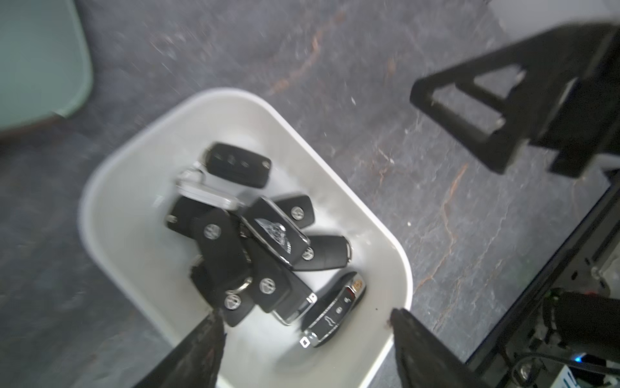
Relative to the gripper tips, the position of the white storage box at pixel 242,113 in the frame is higher.
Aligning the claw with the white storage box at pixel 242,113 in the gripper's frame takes 6.2 cm left and 6.0 cm up.
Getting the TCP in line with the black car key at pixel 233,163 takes 7.5 cm left and 1.6 cm up.
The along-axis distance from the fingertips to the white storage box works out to 15.7 cm.
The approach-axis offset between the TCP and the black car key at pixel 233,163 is 14.9 cm.
